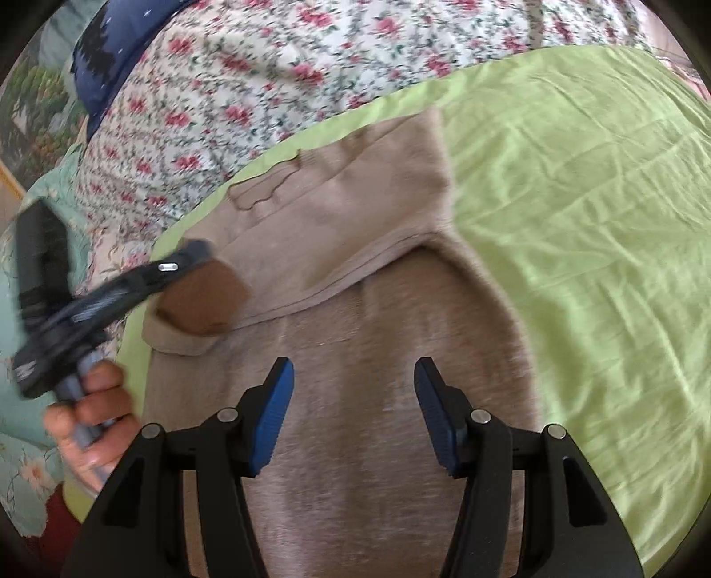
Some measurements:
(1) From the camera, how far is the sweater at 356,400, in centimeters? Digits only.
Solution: 16.5
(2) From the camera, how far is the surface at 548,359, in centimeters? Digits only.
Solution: 11.0
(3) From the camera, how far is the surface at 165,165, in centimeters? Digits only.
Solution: 39.0
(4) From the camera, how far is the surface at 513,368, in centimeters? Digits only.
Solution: 11.3
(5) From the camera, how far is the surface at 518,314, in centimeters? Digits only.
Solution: 12.7
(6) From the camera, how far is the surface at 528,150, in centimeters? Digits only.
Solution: 17.7
